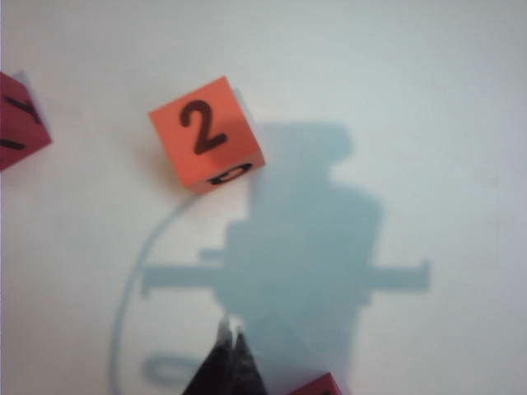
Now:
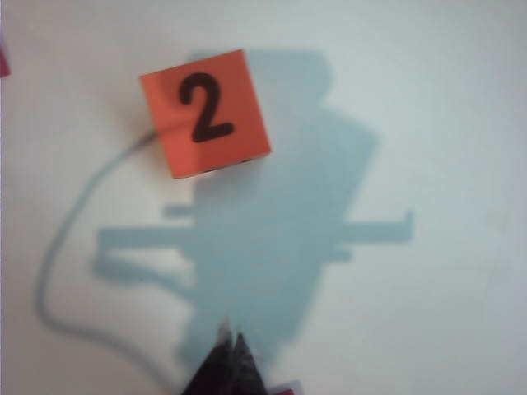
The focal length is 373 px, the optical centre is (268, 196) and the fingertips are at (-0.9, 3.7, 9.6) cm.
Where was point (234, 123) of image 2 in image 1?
[226, 133]
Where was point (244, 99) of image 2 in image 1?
[232, 112]
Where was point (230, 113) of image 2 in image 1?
[222, 126]
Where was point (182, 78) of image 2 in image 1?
[181, 107]
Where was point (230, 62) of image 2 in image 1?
[217, 87]
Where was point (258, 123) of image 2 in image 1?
[245, 129]
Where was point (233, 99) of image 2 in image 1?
[223, 115]
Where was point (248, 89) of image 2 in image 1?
[233, 104]
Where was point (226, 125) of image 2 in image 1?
[221, 136]
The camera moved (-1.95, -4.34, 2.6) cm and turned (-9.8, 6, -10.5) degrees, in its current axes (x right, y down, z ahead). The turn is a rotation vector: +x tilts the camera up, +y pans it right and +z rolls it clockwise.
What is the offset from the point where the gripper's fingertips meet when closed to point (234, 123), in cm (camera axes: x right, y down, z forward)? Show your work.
Same point in image 1: (226, 133)
Lens distortion: small
Corrected for the turn = (226, 133) rotated by (9.8, -6, 10.5) degrees = (202, 53)
Shift in y = 53 − 123 = -70 px
Pixels from centre = 53 − 196 = -143 px
Depth = (focal length × move down − pixels from centre × move ahead) / shift = (373 × (-4.34) − (-143) × 2.6) / (-70) = (-1618.82 − (-371.8)) / (-70) = -1247.02 / (-70) = 17.8 cm
Right of the camera = (x − centre x) × depth / focal length = (234 − 268) × 17.8 / 373 = -1.6 cm
Down from the camera = (y − centre y) × depth / focal length = (123 − 196) × 17.8 / 373 = -3.5 cm
Offset = (right, down, depth) − fingertips = (-1.6, -3.5, 17.8) − (-0.9, 3.7, 9.6) = (-0.7, -7.2, 8.2) cm
Between the fingers? no
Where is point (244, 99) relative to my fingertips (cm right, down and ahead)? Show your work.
Same point in image 1: (232, 112)
Lens distortion: small
Corrected for the turn = (232, 112) rotated by (9.8, -6, 10.5) degrees = (212, 31)
Shift in y = 31 − 99 = -68 px
Pixels from centre = 31 − 196 = -165 px
Depth = (focal length × move down − pixels from centre × move ahead) / shift = (373 × (-4.34) − (-165) × 2.6) / (-68) = (-1618.82 − (-429)) / (-68) = -1189.82 / (-68) = 17.5 cm
Right of the camera = (x − centre x) × depth / focal length = (244 − 268) × 17.5 / 373 = -1.1 cm
Down from the camera = (y − centre y) × depth / focal length = (99 − 196) × 17.5 / 373 = -4.6 cm
Offset = (right, down, depth) − fingertips = (-1.1, -4.6, 17.5) − (-0.9, 3.7, 9.6) = (-0.2, -8.3, 7.9) cm
Between the fingers? no
